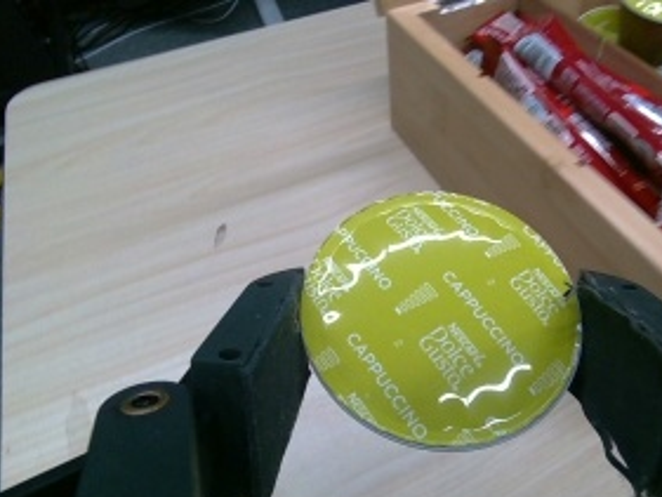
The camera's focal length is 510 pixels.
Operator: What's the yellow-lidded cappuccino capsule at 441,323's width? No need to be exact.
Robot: 2 inches
